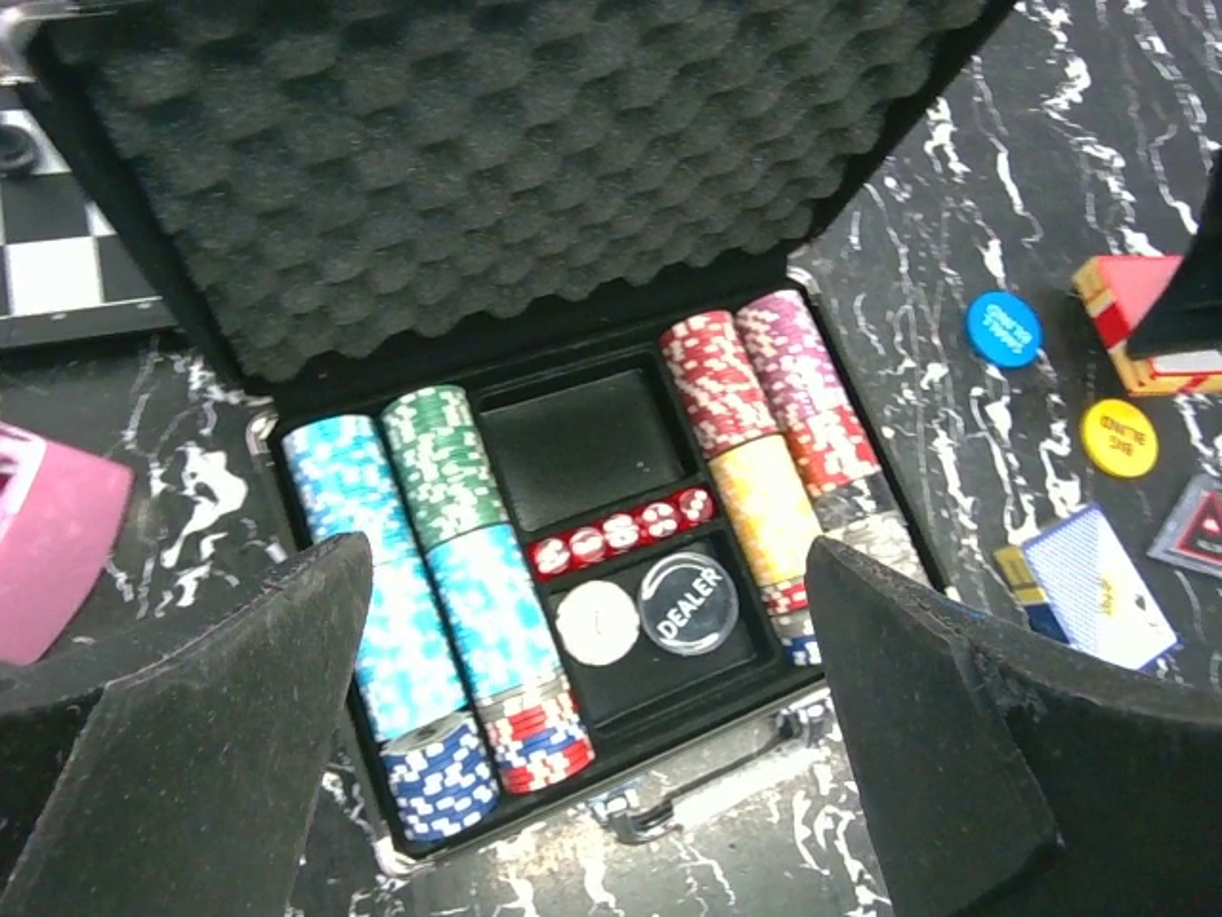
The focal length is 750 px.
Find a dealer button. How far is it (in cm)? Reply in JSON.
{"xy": [688, 602], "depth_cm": 37.1}
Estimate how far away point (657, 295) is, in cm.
37.7
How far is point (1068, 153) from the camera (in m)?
0.525
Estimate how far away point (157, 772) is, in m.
0.077
